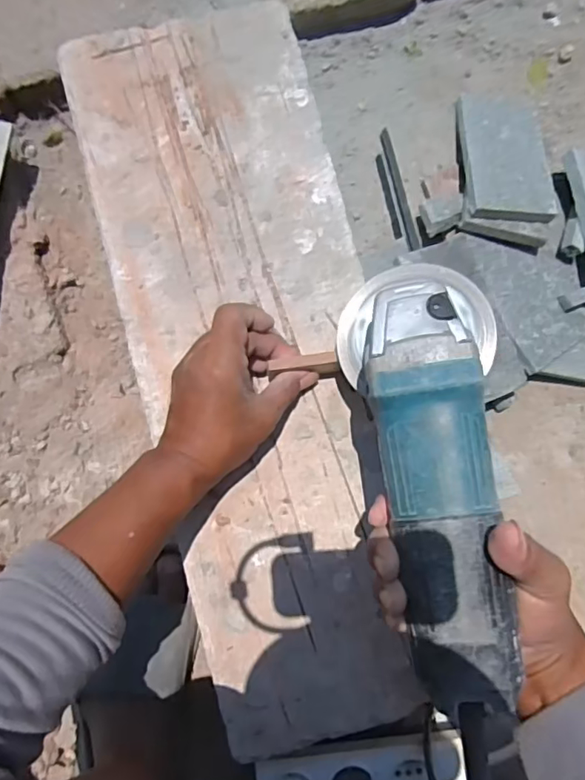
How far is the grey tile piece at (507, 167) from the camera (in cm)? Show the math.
Edge pixels: (507, 101), (507, 220)
True span ≈ 11.8 cm
Span in the image = 220 - 101 = 119 px
Focal length ≈ 540 px
Distance from the camera = focal length · true span / span in the image = 540 · 11.8 / 119 = 53.5 cm
